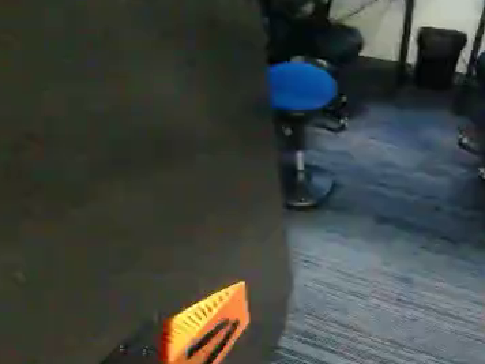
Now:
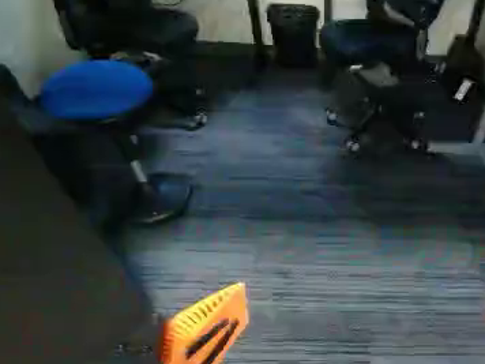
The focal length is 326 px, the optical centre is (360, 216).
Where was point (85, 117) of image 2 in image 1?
[283, 109]
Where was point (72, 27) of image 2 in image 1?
[271, 31]
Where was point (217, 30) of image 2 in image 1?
[369, 46]
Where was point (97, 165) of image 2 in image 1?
hidden
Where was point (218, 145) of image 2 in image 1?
[357, 149]
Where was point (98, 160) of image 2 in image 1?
hidden
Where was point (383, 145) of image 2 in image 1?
out of view
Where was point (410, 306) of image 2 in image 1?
out of view
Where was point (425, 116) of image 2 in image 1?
out of view
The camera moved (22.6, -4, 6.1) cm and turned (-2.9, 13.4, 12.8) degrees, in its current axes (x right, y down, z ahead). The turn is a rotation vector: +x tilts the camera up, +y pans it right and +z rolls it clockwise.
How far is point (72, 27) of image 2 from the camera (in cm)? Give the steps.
Same point in image 1: (271, 31)
Lens distortion: too large to triangulate
Depth by eye ≈ 144.3 cm
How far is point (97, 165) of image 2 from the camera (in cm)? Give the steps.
Same point in image 1: hidden, so can't triangulate
Depth by eye ≈ 161.8 cm
